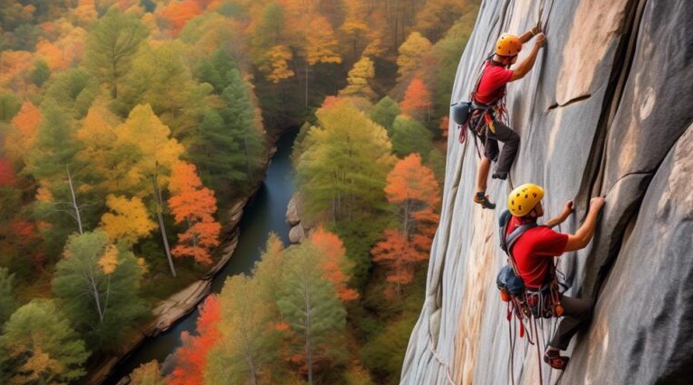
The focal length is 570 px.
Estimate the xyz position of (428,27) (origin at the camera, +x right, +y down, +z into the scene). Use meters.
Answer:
(6.00, -12.13, 41.47)

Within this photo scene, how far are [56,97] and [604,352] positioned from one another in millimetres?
31899

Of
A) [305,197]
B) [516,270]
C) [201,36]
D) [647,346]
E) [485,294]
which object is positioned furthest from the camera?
[201,36]

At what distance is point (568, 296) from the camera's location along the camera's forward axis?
17.0ft

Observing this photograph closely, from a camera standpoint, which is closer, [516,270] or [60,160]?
[516,270]

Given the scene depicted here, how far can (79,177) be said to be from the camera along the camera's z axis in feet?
79.6

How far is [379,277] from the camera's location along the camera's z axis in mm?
25008

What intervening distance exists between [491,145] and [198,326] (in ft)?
54.2

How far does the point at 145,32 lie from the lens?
3207 centimetres

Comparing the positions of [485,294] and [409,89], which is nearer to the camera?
[485,294]

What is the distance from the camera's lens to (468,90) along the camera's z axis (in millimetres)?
10440

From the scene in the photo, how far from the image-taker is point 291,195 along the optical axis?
33.3 m

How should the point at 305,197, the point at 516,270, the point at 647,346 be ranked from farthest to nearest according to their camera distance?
the point at 305,197 → the point at 516,270 → the point at 647,346

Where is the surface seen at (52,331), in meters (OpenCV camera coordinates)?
(-9.75, 4.61, 18.83)

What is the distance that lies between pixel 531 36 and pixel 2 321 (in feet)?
66.2

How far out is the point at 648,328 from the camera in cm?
391

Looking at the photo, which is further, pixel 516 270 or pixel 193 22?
pixel 193 22

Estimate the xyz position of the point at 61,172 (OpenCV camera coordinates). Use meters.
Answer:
(-11.85, -0.83, 23.58)

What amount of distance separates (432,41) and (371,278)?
2361 centimetres

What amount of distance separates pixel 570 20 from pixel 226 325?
49.9 ft

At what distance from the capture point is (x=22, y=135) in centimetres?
2688

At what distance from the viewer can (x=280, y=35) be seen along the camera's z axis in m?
42.7

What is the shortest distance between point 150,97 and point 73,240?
10761 millimetres
